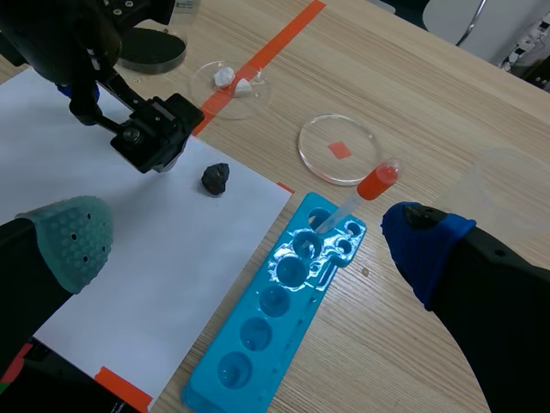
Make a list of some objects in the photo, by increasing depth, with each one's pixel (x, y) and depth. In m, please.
test tube with red cap: [385, 175]; 0.159 m
blue test tube rack: [243, 368]; 0.186 m
white paper sheet: [178, 249]; 0.282 m
clear plastic cup: [506, 191]; 0.300 m
black rock: [214, 178]; 0.302 m
clear petri dish: [221, 103]; 0.367 m
clear petri dish: [338, 149]; 0.367 m
white rock: [224, 77]; 0.370 m
white rock: [243, 88]; 0.371 m
clear petri dish: [145, 51]; 0.379 m

